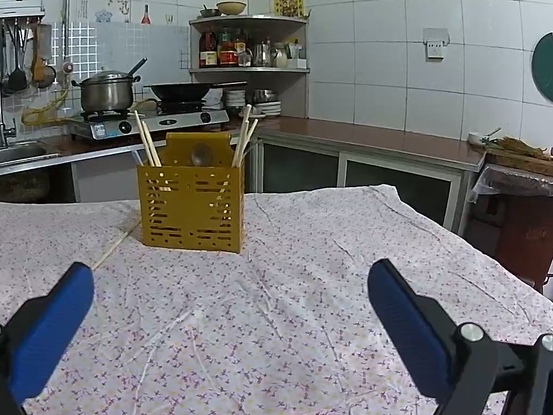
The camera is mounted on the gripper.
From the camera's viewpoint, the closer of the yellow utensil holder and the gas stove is the yellow utensil holder.
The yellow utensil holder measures 6.1 inches across.
